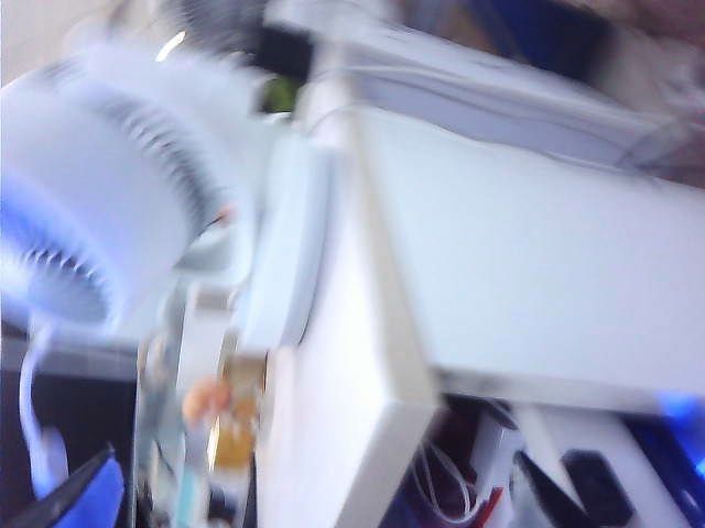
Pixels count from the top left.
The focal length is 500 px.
relative depth the spot at [108, 383] wrt the spot at [209, 152] - 367 millimeters
depth to the spot at [397, 490] - 245 millimeters
the spot at [397, 490] / the spot at [209, 152] distance - 295 millimeters
farther from lens, the spot at [458, 338] or the spot at [602, 124] - the spot at [602, 124]
the spot at [575, 221] depth from viewpoint - 385 millimeters
